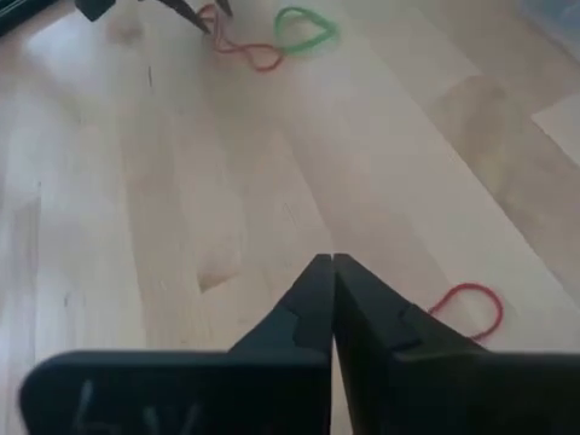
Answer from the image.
**Question:** How far is point [373, 314] from where the picture was taken? Give it in mm.
**Answer:** 72

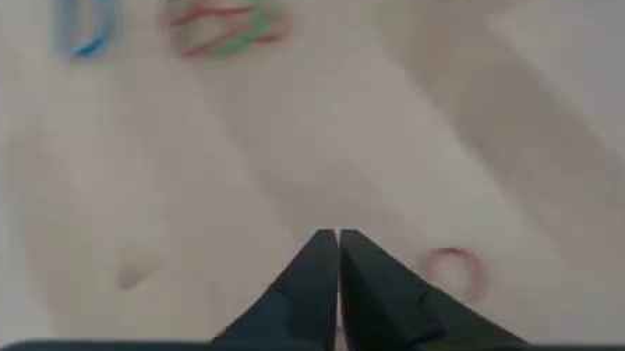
**Question:** How far is point [71, 180] from where the picture was taken? Give it in mm.
**Answer:** 257

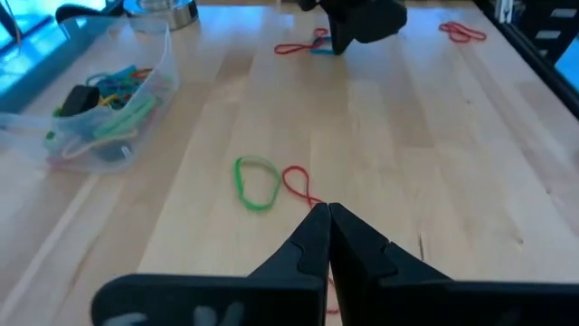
**Question:** How far is point [155, 102] from where the picture was taken? Give it in mm.
**Answer:** 358

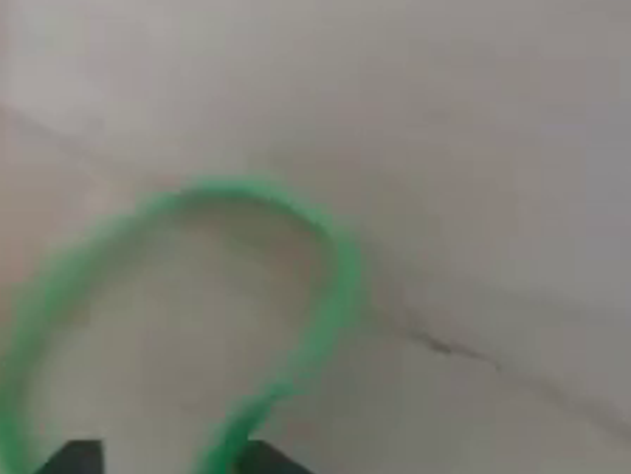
**Question:** How far is point [578, 52] from where the picture was taken? Give it in mm.
**Answer:** 109

